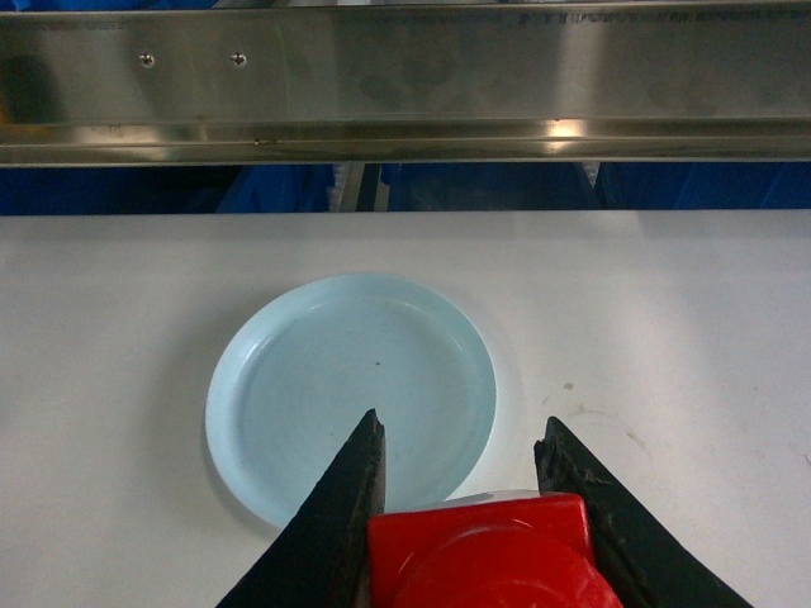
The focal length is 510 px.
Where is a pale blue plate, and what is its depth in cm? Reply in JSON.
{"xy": [344, 367], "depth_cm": 35.3}
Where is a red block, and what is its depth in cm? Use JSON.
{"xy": [488, 557], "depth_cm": 6.3}
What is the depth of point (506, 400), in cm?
33.9
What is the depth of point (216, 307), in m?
0.394
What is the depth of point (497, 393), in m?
0.319
